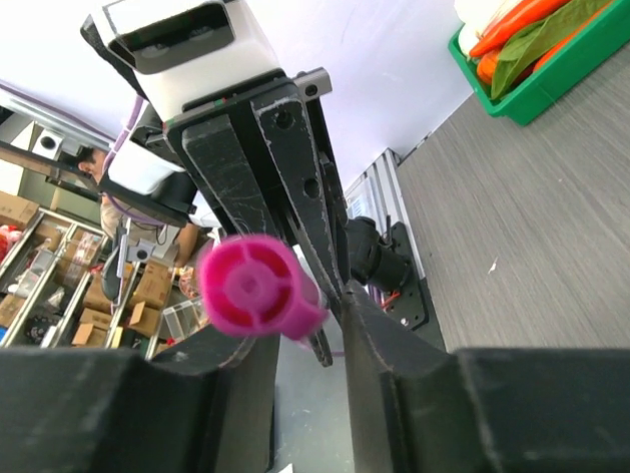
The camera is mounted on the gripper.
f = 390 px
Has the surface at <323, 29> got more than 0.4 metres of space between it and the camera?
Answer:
yes
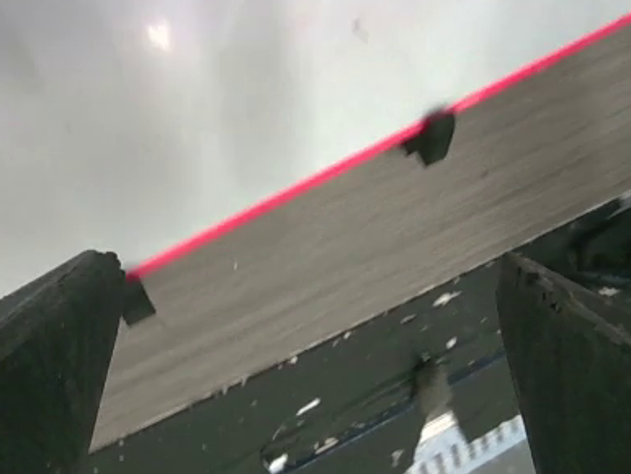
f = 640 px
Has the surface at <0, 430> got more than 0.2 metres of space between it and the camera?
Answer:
no
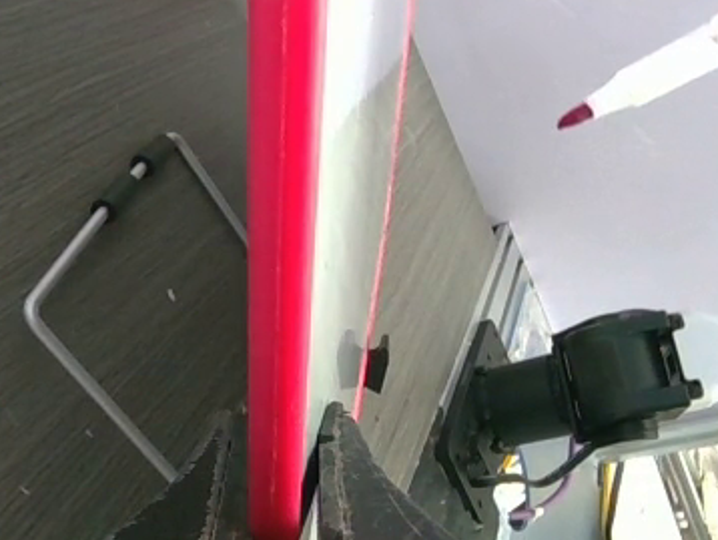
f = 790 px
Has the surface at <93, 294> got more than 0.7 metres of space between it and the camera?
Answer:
no
